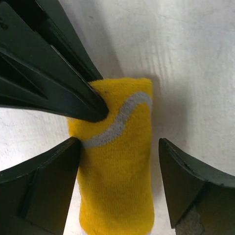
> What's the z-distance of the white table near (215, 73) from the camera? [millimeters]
135 mm.
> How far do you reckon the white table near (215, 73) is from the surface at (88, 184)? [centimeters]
12.2 cm.
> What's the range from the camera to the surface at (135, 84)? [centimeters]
12.8 cm.
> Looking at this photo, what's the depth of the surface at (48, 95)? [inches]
4.4 in.
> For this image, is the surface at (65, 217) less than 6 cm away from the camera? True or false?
False.
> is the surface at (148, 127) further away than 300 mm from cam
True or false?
False.
